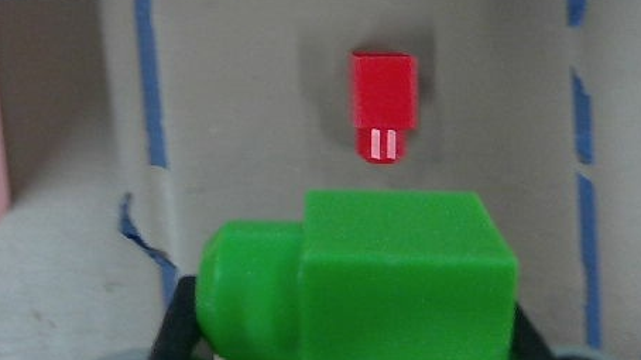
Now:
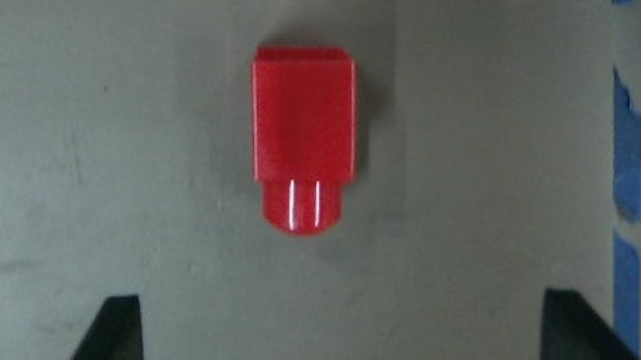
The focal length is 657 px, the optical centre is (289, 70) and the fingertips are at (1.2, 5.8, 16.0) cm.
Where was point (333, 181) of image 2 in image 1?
[400, 130]
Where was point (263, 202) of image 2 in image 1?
[356, 142]
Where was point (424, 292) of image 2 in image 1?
[455, 209]
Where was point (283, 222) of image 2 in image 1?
[368, 155]
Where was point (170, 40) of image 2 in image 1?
[295, 47]
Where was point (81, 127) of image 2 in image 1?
[239, 101]
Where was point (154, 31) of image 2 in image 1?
[286, 42]
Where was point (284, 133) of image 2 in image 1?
[371, 100]
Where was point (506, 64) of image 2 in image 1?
[504, 63]
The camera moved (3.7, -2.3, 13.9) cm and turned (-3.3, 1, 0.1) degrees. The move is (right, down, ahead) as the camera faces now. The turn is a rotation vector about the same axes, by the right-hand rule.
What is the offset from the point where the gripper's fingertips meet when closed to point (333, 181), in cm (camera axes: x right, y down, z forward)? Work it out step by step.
Match in image 1: (400, 130)
Lens distortion: small
With the camera's turn undone = (400, 130) rotated by (3.3, -1, -0.1) degrees = (388, 92)
Disparity in y = 92 − 181 = -89 px
Pixels from centre = 92 − 70 = 22 px
Depth = (focal length × move down − pixels from centre × move ahead) / disparity = (657 × (-2.3) − 22 × 13.9) / (-89) = (-1511.1 − 305.8) / (-89) = -1816.9 / (-89) = 20.4 cm
Right of the camera = (x − centre x) × depth / focal length = (333 − 289) × 20.4 / 657 = 1.4 cm
Down from the camera = (y − centre y) × depth / focal length = (181 − 70) × 20.4 / 657 = 3.4 cm
From the fingertips = (right, down, depth) − fingertips = (1.4, 3.4, 20.4) − (1.2, 5.8, 16.0) = (0.2, -2.4, 4.4) cm
If I closed now, would that point be between the fingertips? no
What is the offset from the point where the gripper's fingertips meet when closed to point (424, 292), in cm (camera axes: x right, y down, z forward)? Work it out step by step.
Match in image 1: (455, 209)
Lens distortion: small
With the camera's turn undone = (455, 209) rotated by (3.3, -1, -0.1) degrees = (441, 169)
Disparity in y = 169 − 292 = -123 px
Pixels from centre = 169 − 70 = 99 px
Depth = (focal length × move down − pixels from centre × move ahead) / disparity = (657 × (-2.3) − 99 × 13.9) / (-123) = (-1511.1 − 1376.1) / (-123) = -2887.2 / (-123) = 23.5 cm
Right of the camera = (x − centre x) × depth / focal length = (424 − 289) × 23.5 / 657 = 4.8 cm
Down from the camera = (y − centre y) × depth / focal length = (292 − 70) × 23.5 / 657 = 7.9 cm
From the fingertips = (right, down, depth) − fingertips = (4.8, 7.9, 23.5) − (1.2, 5.8, 16.0) = (3.6, 2.1, 7.5) cm
If I closed now, would that point be between the fingertips? no
